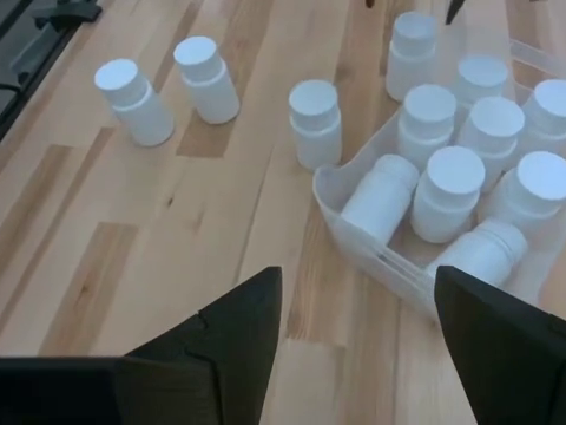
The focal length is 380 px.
Prompt: would the white cap at pixel (122, 82) be more than 0.079m across
(yes/no)
Response: no

Prompt: Tell me the distance between the camera and the white cap at pixel (122, 82). Answer in a sentence.
Response: The camera sees the white cap at pixel (122, 82) at a depth of 0.303m.

